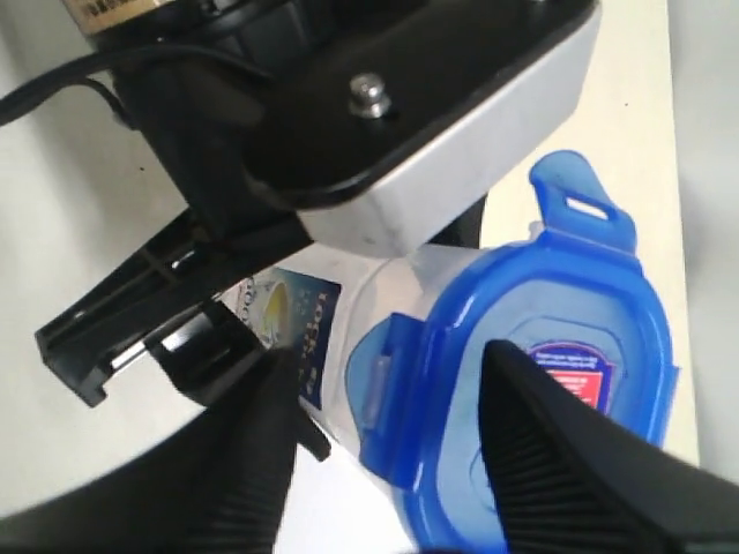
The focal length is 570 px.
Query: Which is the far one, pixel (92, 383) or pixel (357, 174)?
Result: pixel (92, 383)
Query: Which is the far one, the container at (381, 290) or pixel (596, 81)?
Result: pixel (596, 81)
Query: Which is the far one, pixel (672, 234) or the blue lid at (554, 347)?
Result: pixel (672, 234)
